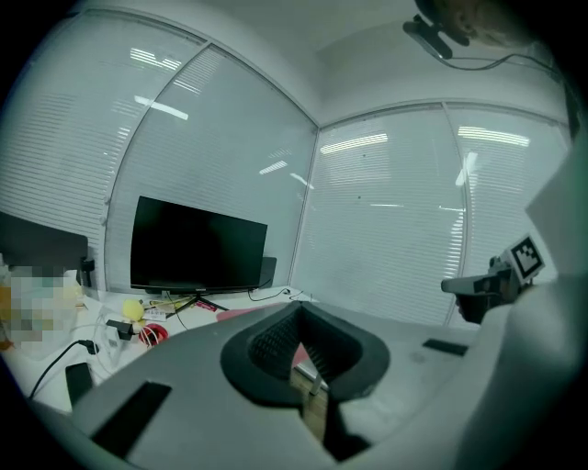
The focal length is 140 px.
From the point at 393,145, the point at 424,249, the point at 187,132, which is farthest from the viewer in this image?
the point at 393,145

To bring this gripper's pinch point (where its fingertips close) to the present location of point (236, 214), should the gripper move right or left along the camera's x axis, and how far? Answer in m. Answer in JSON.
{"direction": "left", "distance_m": 0.369}

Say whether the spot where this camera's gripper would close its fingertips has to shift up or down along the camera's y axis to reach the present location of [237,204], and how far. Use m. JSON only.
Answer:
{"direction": "up", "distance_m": 0.240}

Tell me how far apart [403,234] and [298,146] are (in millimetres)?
1057

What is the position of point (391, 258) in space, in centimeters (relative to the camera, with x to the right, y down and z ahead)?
(56.8, 14.0, 72.3)

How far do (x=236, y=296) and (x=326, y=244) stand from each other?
717 millimetres

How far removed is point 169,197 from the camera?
526 mm

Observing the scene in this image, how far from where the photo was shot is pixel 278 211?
103.2 cm

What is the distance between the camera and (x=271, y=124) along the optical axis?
86.7 cm

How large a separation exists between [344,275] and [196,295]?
90.9 centimetres

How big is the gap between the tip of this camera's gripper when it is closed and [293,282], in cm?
113.4

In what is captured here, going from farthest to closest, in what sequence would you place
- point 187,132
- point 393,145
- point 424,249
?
point 393,145 → point 424,249 → point 187,132

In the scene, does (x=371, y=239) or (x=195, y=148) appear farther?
(x=371, y=239)

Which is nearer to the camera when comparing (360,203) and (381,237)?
(381,237)

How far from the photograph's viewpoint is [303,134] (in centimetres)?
111.3

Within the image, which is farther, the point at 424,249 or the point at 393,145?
the point at 393,145

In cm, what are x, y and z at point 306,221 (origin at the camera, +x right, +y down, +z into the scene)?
(9.0, -11.5, 119.7)

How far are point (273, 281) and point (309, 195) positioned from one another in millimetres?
799

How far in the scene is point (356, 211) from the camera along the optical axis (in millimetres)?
913

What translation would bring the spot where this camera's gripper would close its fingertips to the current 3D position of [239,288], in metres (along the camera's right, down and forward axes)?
(-0.306, 0.230, 0.563)

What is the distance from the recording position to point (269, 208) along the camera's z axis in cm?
96.9

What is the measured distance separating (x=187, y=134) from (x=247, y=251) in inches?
28.09

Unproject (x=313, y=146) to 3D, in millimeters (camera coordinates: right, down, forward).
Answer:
(174, -878, 1231)

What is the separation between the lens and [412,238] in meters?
0.663

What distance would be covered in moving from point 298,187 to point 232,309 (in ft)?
3.299

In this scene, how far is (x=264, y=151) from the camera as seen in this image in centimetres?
86.6

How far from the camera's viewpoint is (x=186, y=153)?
1.783 feet
